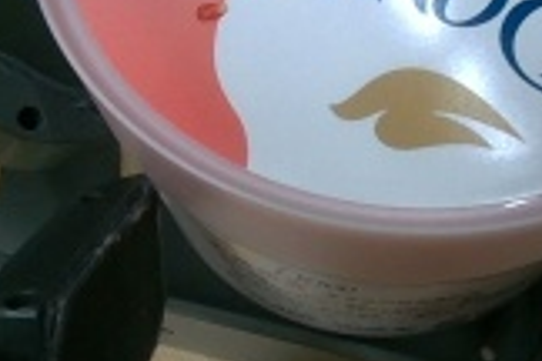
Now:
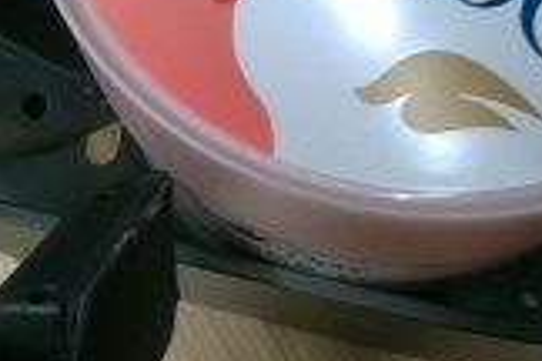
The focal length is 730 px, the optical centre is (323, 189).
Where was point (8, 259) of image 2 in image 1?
hidden
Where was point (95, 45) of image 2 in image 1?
moved
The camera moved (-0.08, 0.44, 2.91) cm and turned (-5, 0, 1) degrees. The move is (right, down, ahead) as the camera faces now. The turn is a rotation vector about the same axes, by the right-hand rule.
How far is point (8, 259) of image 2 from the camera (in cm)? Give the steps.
In image 1: hidden, so can't triangulate
Depth: about 15.0 cm
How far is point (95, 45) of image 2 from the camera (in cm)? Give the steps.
In image 1: it moved, so can't triangulate
Depth: about 7.8 cm
